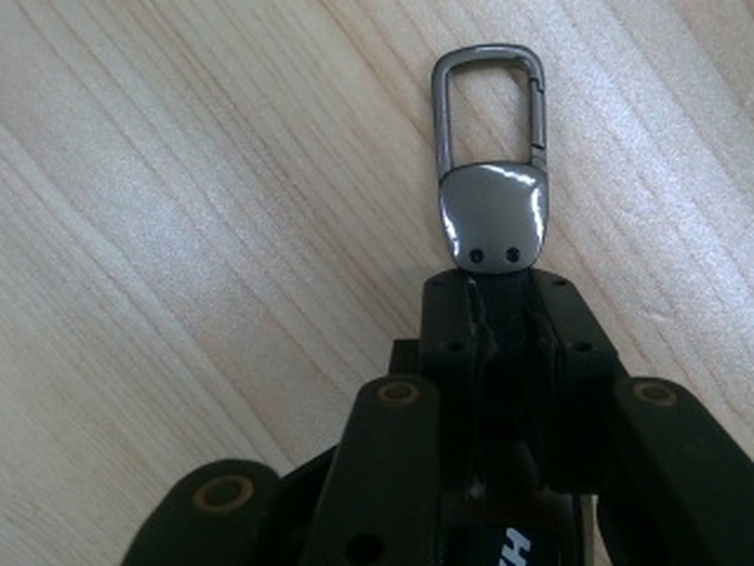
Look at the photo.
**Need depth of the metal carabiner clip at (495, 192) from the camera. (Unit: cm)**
The camera is 8.1 cm from the metal carabiner clip at (495, 192).

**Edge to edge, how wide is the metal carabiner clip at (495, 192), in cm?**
Close to 1.9 cm.

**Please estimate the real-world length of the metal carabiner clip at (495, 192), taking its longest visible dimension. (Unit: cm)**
My estimate is 3.8 cm.

